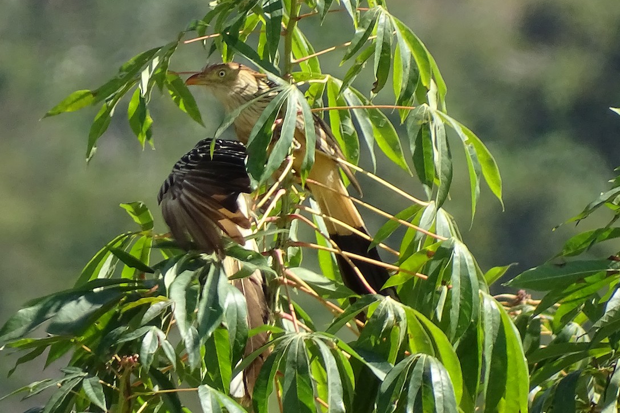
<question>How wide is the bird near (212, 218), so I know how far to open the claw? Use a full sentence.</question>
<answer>Width-wise, the bird near (212, 218) comes in at 0.09 m.</answer>
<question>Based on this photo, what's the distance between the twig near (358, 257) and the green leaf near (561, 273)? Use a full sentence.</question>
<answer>In the real scene, the twig near (358, 257) and the green leaf near (561, 273) are separated by 0.21 m, point to point.</answer>
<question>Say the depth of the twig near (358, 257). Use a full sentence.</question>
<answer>The picture puts the twig near (358, 257) at a depth of 1.23 m.</answer>
